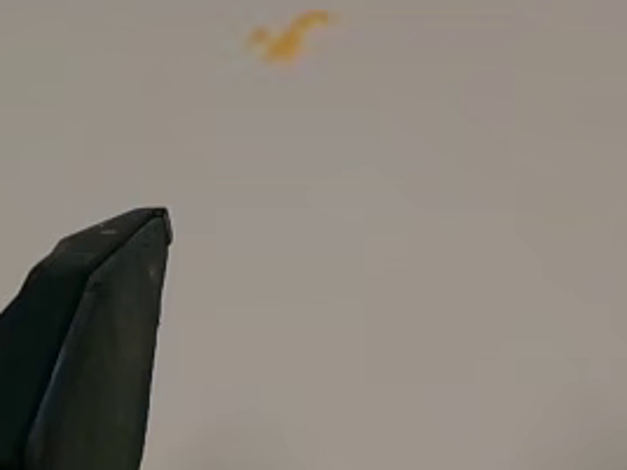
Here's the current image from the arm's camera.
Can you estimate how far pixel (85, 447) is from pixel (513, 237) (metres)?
0.163 m
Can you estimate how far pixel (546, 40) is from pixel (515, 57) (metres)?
0.014 m
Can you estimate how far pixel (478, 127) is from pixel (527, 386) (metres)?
0.099 m
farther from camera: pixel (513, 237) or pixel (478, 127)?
Pixel (478, 127)
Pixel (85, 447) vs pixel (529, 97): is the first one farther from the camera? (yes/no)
No
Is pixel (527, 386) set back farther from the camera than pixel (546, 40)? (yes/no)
No
